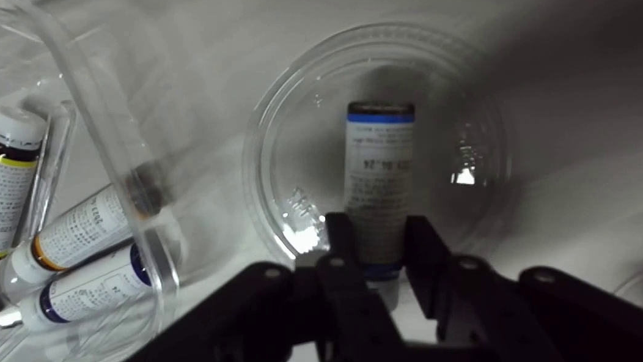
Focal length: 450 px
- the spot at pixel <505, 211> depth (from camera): 209 mm.
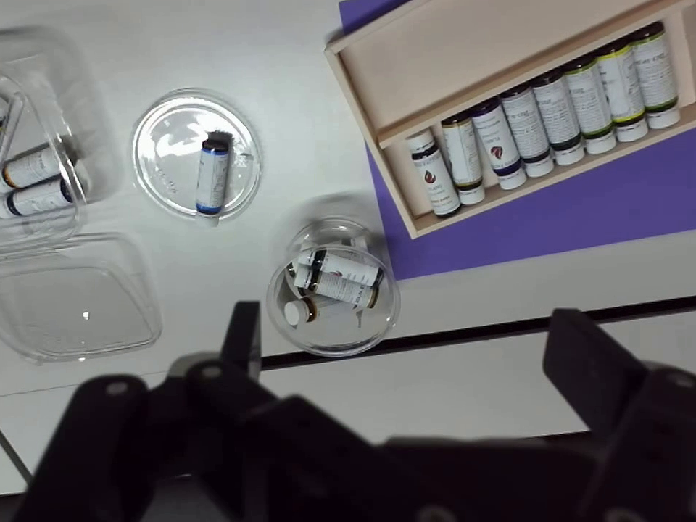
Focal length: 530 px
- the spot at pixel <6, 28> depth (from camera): 421 mm.
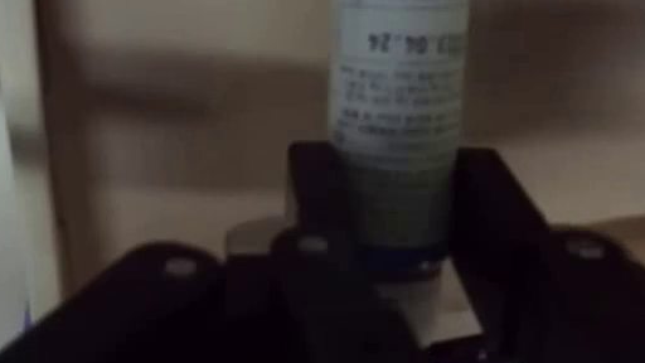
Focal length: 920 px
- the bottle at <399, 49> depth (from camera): 152 mm.
